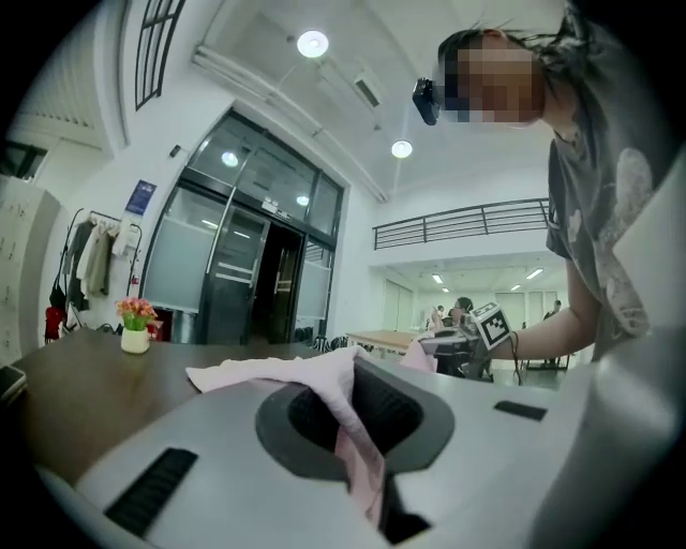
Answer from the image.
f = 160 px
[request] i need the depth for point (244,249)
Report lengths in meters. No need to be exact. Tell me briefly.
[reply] Point (244,249) appears at a camera distance of 2.5 m.
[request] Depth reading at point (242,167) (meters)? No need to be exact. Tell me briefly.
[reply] In camera coordinates, point (242,167) has a depth of 2.4 m.
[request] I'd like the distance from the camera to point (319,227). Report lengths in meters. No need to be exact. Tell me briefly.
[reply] Measured from the camera, point (319,227) is 3.9 m away.
